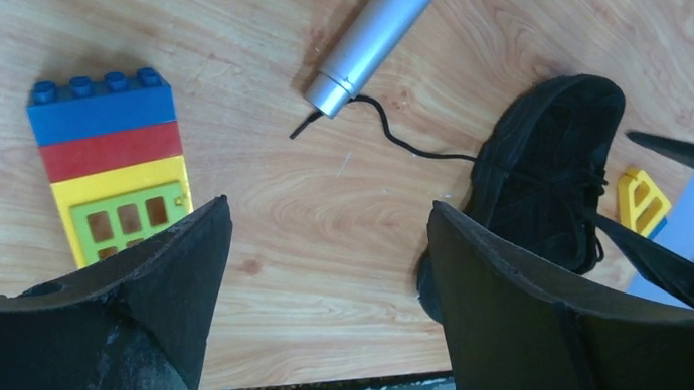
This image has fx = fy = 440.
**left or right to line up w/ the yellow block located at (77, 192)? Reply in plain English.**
Confirmed: left.

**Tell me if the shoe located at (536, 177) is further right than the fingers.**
Yes

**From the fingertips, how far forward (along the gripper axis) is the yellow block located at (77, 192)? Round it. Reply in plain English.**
4 cm ahead.

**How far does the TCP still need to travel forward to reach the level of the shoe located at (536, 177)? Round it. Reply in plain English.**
I'd say 15 cm.

